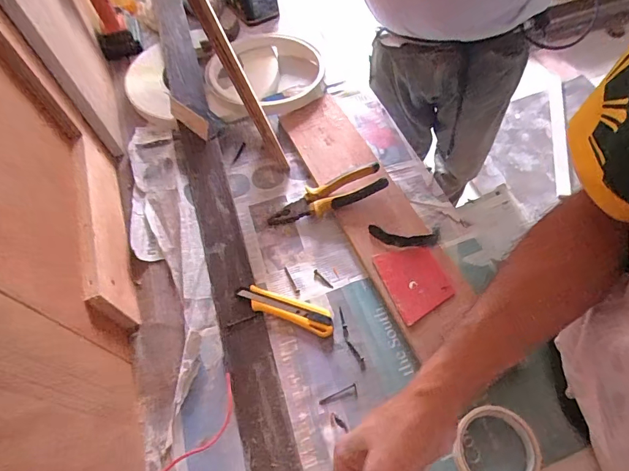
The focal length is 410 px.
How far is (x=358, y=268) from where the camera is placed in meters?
0.59

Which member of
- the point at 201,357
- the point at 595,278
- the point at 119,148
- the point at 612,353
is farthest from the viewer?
the point at 119,148

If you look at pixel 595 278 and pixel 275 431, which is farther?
pixel 275 431

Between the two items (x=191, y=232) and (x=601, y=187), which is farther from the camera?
(x=191, y=232)

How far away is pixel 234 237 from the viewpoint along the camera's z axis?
642mm

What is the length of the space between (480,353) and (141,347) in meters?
0.43

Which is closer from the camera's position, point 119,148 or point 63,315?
point 63,315

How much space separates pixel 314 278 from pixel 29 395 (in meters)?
0.34

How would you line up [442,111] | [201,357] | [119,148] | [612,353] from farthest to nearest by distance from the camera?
[442,111]
[119,148]
[201,357]
[612,353]

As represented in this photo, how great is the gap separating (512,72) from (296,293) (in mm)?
611

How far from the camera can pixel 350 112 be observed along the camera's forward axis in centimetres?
74.9

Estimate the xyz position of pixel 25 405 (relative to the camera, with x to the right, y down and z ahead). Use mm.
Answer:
(-223, 132, 341)

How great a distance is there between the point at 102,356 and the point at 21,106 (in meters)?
0.31

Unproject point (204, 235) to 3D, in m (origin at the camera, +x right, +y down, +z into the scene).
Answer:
(-0.165, -0.001, 0.642)

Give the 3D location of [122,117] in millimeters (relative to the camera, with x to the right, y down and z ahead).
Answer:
(-337, -211, 764)

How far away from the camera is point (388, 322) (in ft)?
1.81

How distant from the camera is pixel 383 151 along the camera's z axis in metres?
0.72

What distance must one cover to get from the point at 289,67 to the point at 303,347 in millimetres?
633

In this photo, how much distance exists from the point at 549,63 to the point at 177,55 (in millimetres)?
1591

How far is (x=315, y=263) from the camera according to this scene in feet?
1.99

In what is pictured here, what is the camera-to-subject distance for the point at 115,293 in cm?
54.5

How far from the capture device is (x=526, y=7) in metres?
0.69

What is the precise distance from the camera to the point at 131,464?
471mm
